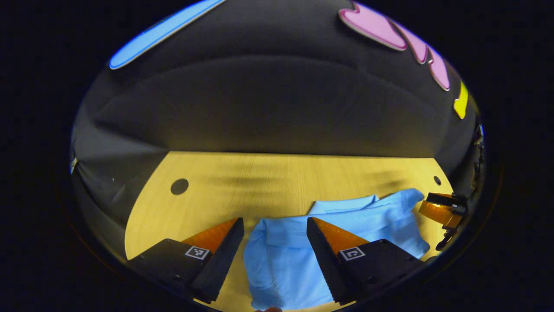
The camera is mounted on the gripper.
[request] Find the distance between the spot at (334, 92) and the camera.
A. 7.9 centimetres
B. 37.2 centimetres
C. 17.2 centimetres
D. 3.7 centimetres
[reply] C
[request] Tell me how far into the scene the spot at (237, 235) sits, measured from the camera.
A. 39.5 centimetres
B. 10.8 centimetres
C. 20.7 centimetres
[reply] B
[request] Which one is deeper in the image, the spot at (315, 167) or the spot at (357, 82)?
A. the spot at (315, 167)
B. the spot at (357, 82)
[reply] A
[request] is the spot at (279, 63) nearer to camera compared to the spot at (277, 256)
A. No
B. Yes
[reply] B
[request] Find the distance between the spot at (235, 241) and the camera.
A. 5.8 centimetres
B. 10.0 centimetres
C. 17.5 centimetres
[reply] B
